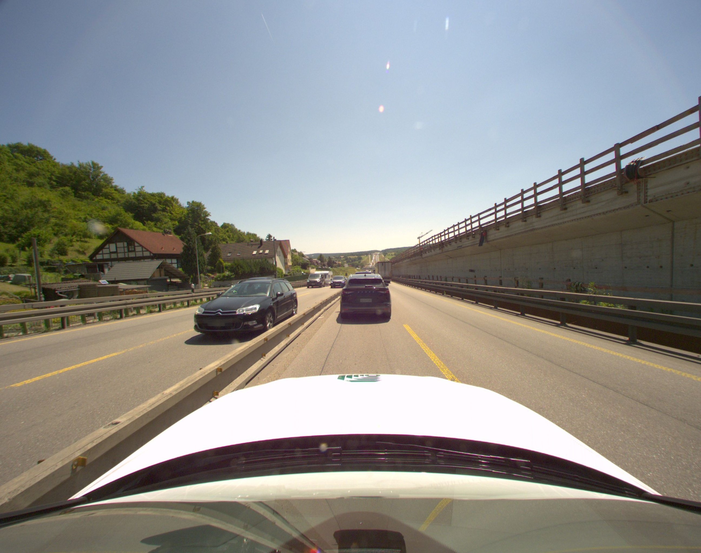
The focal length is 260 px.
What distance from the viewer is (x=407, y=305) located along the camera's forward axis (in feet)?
43.1

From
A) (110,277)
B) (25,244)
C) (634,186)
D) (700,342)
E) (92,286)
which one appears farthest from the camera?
(25,244)

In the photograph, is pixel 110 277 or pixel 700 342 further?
pixel 110 277

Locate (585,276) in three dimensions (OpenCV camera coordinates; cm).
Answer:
(1026, 5, 1168)

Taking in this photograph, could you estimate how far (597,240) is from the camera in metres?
11.0

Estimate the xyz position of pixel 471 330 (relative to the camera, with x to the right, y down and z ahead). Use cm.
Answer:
(316, 148, 713)

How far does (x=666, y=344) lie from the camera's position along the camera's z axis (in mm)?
5747

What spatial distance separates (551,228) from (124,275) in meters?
41.5

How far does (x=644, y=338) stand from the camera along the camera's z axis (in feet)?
20.4

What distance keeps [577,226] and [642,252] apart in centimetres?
231

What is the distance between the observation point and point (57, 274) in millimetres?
31317

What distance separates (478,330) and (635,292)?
7.48 metres

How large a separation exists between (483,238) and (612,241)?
804 centimetres

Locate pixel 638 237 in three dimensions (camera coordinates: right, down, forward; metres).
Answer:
(10.14, -1.32, 9.41)

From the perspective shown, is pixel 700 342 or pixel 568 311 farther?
pixel 568 311

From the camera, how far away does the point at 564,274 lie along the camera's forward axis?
12.9 meters

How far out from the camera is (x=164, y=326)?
28.1 ft

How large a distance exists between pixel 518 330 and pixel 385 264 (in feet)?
135

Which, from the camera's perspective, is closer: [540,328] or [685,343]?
[685,343]

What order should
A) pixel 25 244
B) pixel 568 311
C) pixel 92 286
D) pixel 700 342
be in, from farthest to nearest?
pixel 25 244, pixel 92 286, pixel 568 311, pixel 700 342

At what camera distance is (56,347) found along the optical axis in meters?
6.04

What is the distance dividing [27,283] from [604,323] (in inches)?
1699

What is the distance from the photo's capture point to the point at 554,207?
12.0 meters
